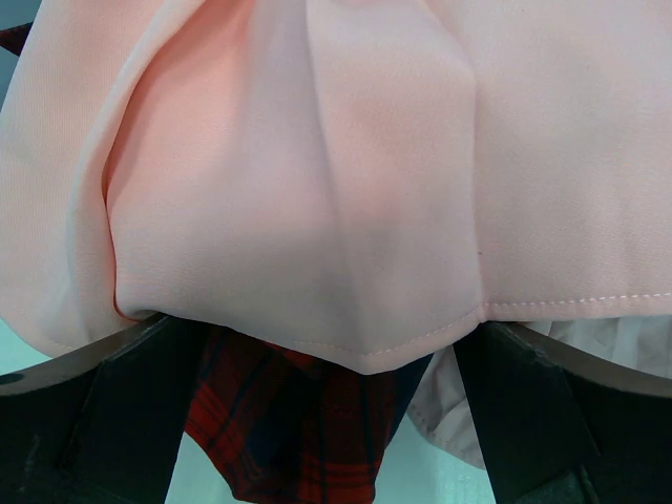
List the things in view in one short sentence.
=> There is a pale pink cloth, a red and dark plaid cloth, a whitish cloth, two black gripper fingers and a pale surface.
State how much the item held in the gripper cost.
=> I can't tell its price from the photo.
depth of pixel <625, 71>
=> Roughly 10.0 centimeters
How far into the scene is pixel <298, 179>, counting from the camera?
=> Roughly 10.3 centimeters
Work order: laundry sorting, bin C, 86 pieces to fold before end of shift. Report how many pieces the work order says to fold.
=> 86 pieces
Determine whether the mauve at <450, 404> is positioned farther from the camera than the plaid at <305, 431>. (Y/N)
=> Y
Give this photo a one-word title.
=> Fabrics
